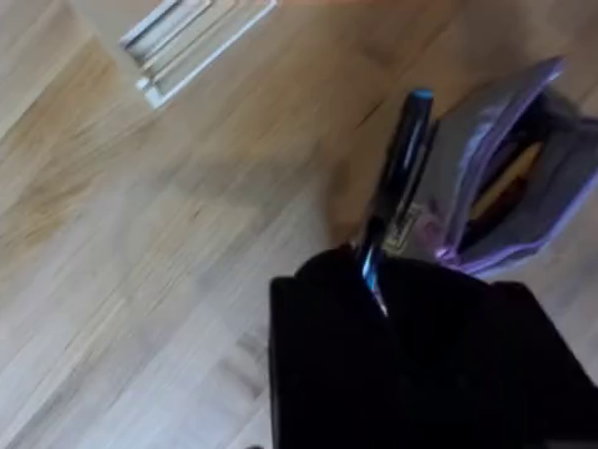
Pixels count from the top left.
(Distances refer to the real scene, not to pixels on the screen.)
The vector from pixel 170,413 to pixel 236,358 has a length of 74 millimetres.
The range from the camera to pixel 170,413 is 388 millimetres.
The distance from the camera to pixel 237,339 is 398 millimetres.
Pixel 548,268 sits 433 millimetres from the camera.
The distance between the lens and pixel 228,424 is 394 millimetres.
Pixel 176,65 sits 392 millimetres from the camera.
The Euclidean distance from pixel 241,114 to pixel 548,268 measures 312 millimetres.
